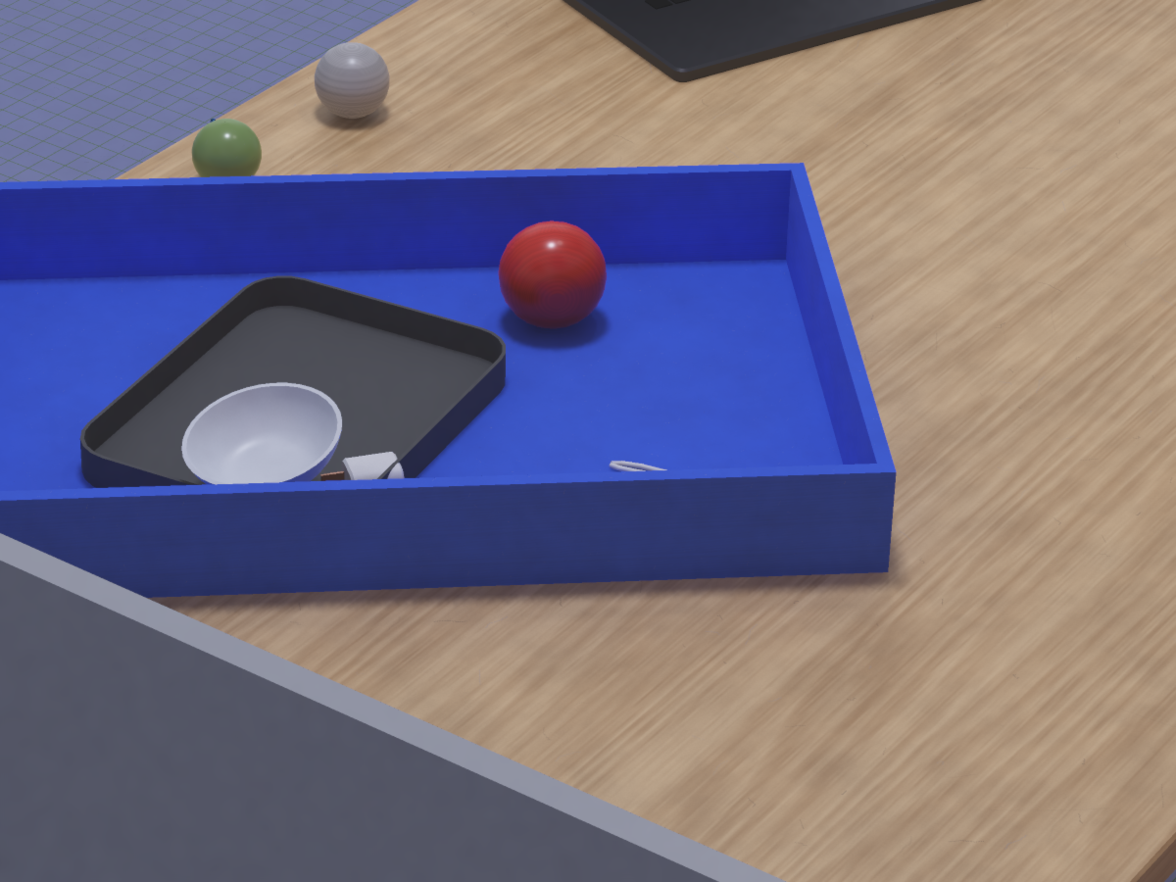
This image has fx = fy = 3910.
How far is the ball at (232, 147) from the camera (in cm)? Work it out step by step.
Physical size ≈ 4.9 cm
Edge pixels: (192, 147), (261, 147)
Size in the image = 261 - 192 = 69 px
Distance = focal length * physical size / size in the image = 3910 * 4.9 / 69 = 277.7 cm
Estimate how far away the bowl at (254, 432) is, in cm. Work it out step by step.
Physical size ≈ 9.9 cm
Edge pixels: (184, 435), (340, 430)
Size in the image = sqrt((340 - 184)^2 + (435 - 430)^2) = 156 px
Distance = focal length * physical size / size in the image = 3910 * 9.9 / 156 = 248.1 cm
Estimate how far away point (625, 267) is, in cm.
276.4
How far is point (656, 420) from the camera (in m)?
2.593
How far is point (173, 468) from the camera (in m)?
2.523
